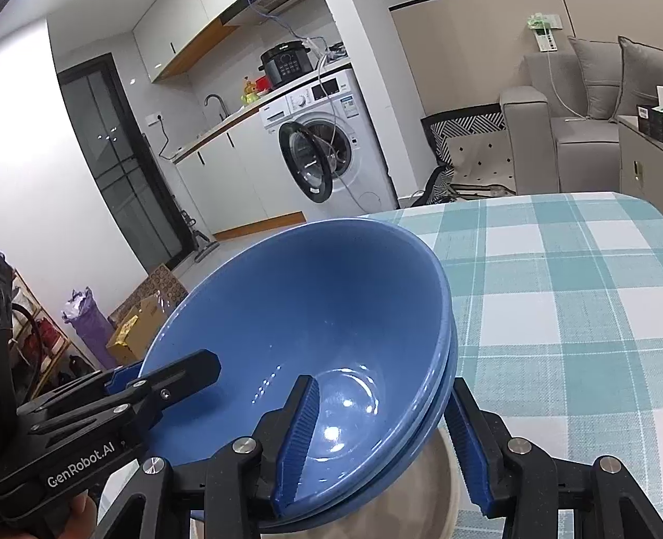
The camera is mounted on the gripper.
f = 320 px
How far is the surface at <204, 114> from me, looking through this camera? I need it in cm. 264.5 centimeters or so.
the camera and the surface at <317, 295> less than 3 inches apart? No.
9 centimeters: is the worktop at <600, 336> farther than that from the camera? Yes.
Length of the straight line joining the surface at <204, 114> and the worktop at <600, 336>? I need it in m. They're about 3.258 meters apart.
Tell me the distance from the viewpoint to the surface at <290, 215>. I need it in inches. 88.5 inches from the camera.
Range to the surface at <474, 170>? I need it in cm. It's roughly 186.2 centimeters from the lens.
